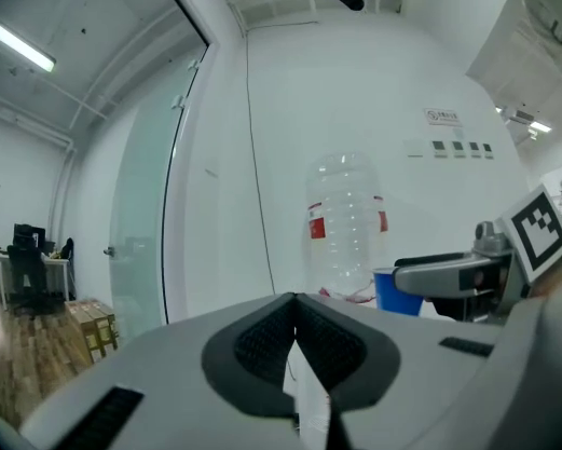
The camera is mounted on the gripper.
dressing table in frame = no
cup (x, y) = (391, 303)
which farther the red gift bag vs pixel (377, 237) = not visible
